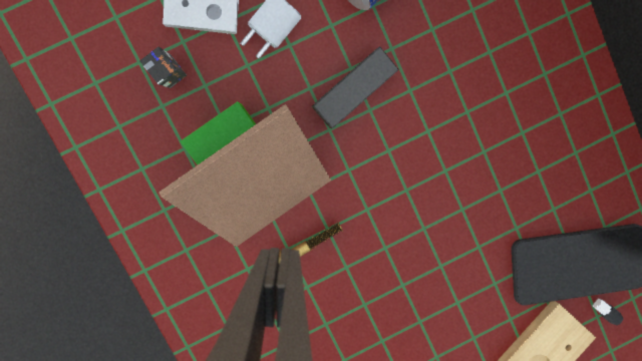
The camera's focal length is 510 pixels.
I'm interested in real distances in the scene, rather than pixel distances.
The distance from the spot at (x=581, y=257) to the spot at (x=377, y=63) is 31.3 cm.
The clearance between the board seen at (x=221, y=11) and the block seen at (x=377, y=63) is 10.2 cm.
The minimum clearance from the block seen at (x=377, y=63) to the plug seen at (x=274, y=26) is 6.5 cm.
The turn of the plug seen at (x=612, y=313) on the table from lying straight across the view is 38°.
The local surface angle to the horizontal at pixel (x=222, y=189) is 54°.
